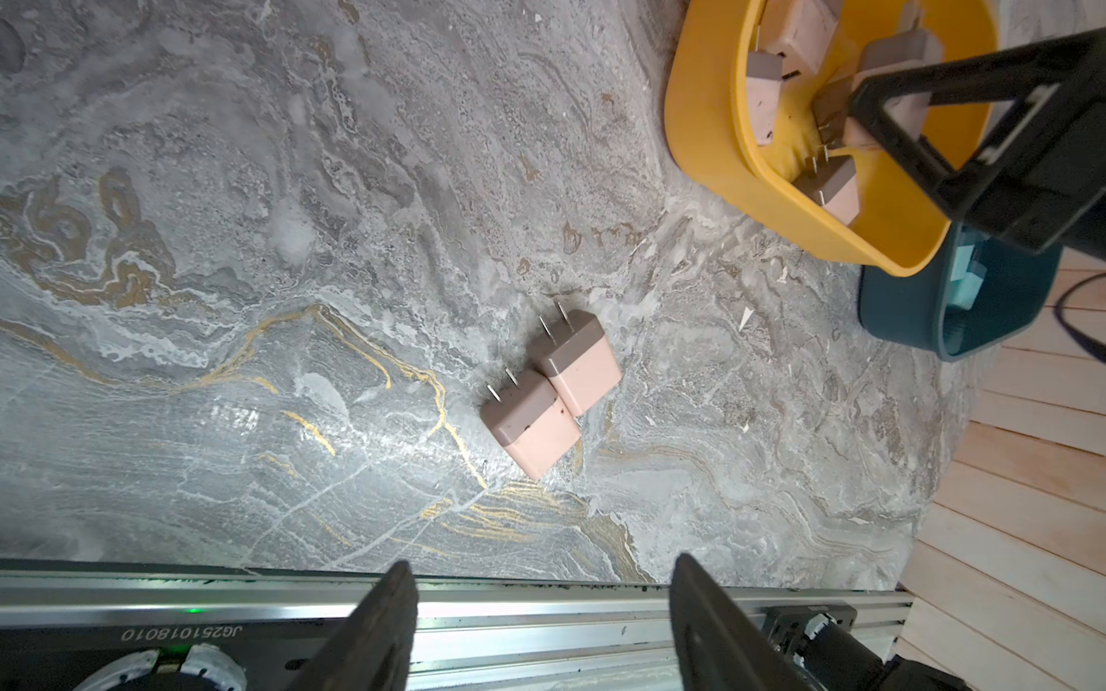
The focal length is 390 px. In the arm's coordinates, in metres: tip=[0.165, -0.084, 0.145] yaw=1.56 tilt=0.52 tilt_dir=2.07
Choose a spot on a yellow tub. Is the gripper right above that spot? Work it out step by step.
Yellow tub: at (893, 238)
Going straight down, the gripper lands at: (435, 401)
Gap right in the image ~ 0.322 m
Gap up in the image ~ 0.083 m
Image right, in the arm's axes = (cos(yaw), sin(yaw)) = (cos(1.56), sin(1.56)) = (0.011, 1.000)
Image up, in the arm's axes = (-sin(yaw), cos(yaw)) = (-1.000, 0.011)
Move = gap right * image right + gap up * image up = 0.322 * (0.011, 1.000) + 0.083 * (-1.000, 0.011) = (-0.079, 0.323) m
New position = tip + move = (0.165, -0.084) + (-0.079, 0.323) = (0.086, 0.239) m
Distance to move = sqrt((-0.079)**2 + 0.323**2) = 0.333 m
Lined up (within 0.02 m)? 0.333 >= 0.02, so no
